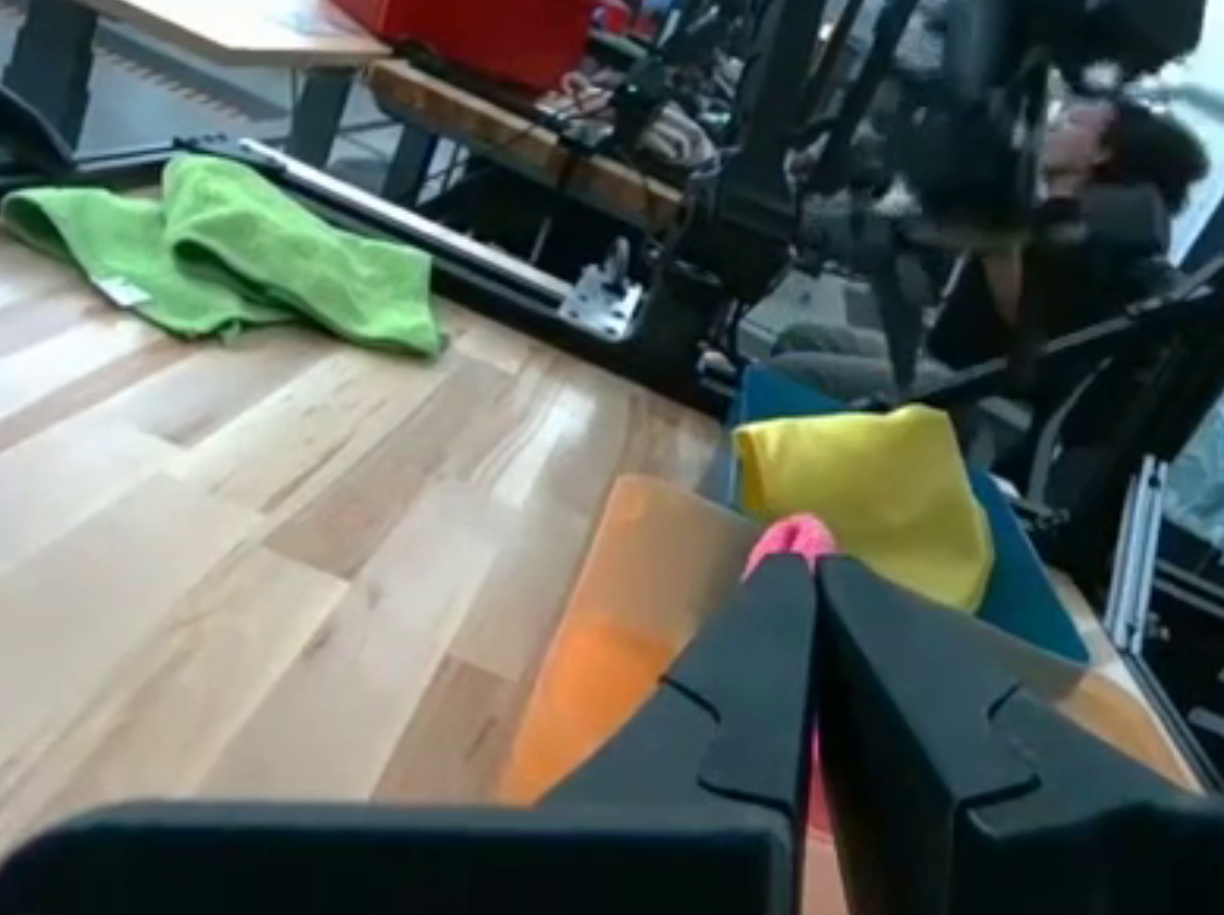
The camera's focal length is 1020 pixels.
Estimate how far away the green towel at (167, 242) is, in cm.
58.4
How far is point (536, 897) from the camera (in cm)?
3.4
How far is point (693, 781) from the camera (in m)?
0.061
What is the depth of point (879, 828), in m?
0.079
